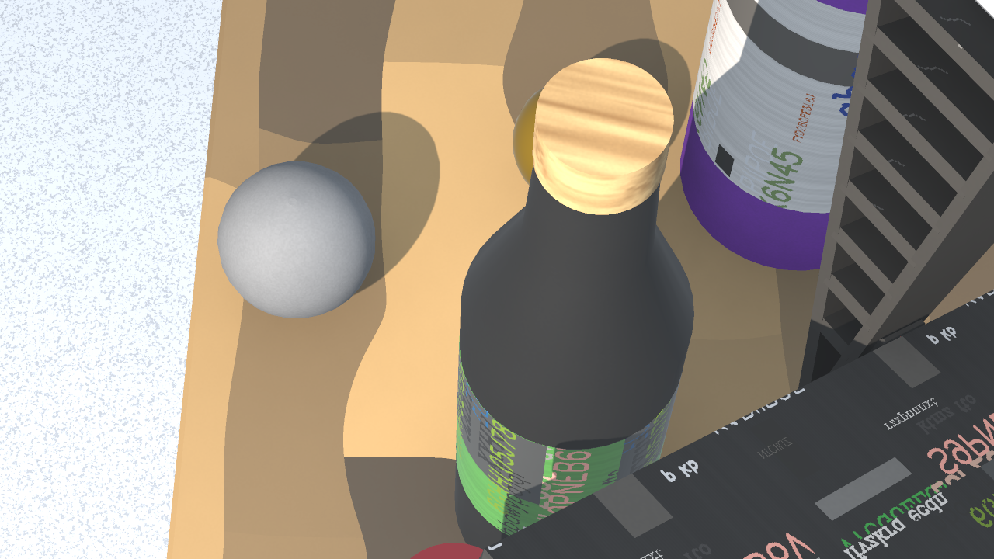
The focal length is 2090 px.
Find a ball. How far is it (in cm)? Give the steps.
Pixel: (296, 240)
Edge pixels: (217, 239), (374, 239)
Size in pixels = 374 - 217 = 157 px
True size ~ 4.9 cm
Depth = focal length * true size / size in pixels = 2090 * 4.9 / 157 = 65.2 cm
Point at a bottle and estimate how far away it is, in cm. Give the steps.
Pixel: (572, 311)
Edge pixels: (461, 301), (694, 308)
Size in pixels = sqrt((694 - 461)**2 + (308 - 301)**2) = 233 px
True size ~ 5.9 cm
Depth = focal length * true size / size in pixels = 2090 * 5.9 / 233 = 52.9 cm
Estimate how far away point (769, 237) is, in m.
0.68
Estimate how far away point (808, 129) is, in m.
0.62
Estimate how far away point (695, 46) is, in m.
0.74
